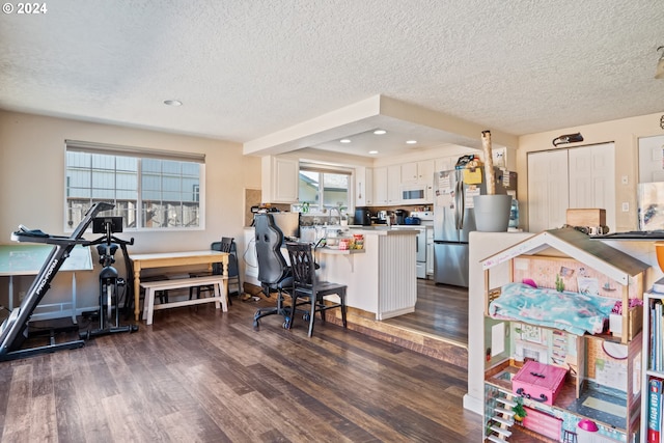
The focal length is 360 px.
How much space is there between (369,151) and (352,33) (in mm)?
4244

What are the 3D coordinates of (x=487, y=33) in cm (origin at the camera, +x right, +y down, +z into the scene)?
(101, -122, 233)

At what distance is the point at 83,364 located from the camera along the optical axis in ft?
9.36

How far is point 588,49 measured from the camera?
8.36 ft

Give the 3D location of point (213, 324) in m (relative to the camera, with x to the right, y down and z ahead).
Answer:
(-1.32, 1.14, 3.99)

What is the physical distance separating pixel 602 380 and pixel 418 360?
1.44 meters

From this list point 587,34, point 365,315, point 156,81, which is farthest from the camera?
point 365,315

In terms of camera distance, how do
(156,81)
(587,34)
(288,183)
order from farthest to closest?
(288,183)
(156,81)
(587,34)

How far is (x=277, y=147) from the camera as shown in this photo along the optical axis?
5.19 m

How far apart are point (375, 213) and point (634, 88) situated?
4.79 meters

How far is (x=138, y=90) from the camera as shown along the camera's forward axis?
11.1 feet

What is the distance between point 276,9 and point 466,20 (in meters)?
1.14

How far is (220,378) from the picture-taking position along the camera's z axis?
2.60m

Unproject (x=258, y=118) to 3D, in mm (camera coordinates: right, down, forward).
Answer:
(-876, -1231, 4305)

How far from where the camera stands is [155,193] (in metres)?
5.07

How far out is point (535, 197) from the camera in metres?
5.18

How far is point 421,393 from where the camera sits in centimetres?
236

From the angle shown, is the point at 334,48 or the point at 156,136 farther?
the point at 156,136

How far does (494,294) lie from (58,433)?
2.43 meters

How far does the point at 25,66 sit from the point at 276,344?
306 centimetres

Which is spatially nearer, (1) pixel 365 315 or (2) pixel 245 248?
(1) pixel 365 315

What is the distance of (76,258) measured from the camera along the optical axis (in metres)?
3.84

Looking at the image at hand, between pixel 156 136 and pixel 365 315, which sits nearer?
pixel 365 315
